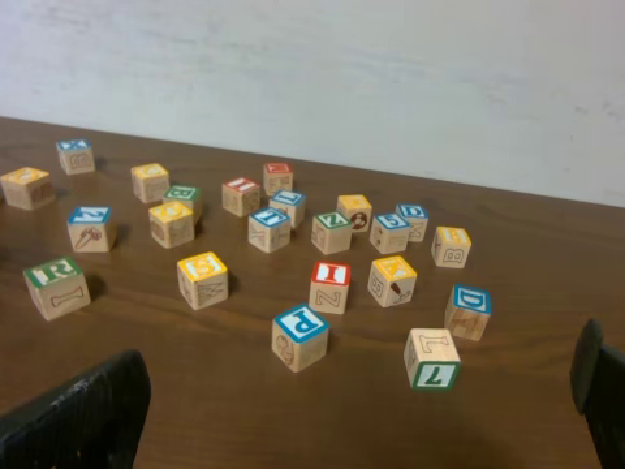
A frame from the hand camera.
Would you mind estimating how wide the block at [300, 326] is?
The breadth of the block at [300, 326] is about 41 millimetres.
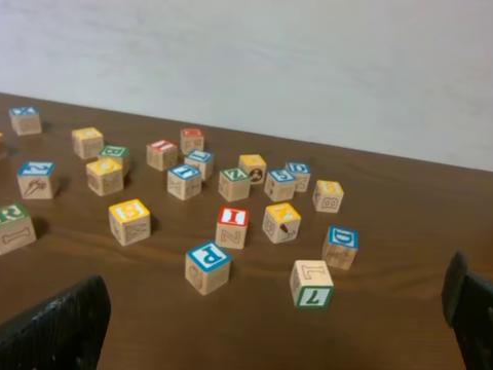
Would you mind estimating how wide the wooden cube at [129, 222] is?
The breadth of the wooden cube at [129, 222] is about 38 millimetres.
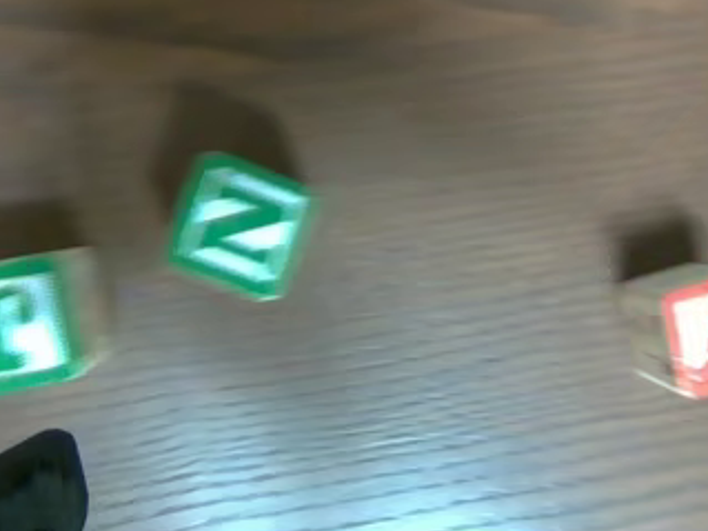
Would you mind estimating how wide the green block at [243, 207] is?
The breadth of the green block at [243, 207] is about 32 millimetres.
